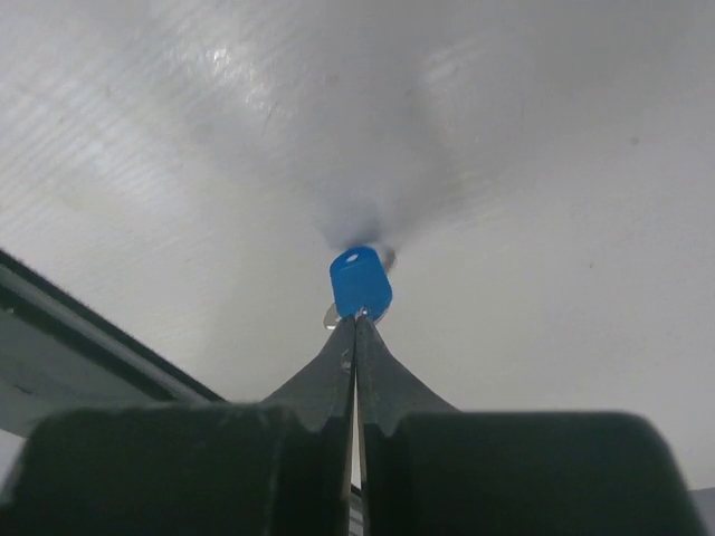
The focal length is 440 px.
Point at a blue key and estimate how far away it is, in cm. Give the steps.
Pixel: (361, 285)
Endpoints: (333, 290), (386, 280)
Span in pixels = √((386 − 333)² + (290 − 280)²) = 54 px
True span ≈ 2.1 cm
Depth = focal length × true span ÷ span in pixels = 440 × 2.1 ÷ 54 = 17.1 cm
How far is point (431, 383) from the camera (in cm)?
28.4
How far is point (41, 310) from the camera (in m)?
0.237
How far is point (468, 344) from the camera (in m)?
0.252
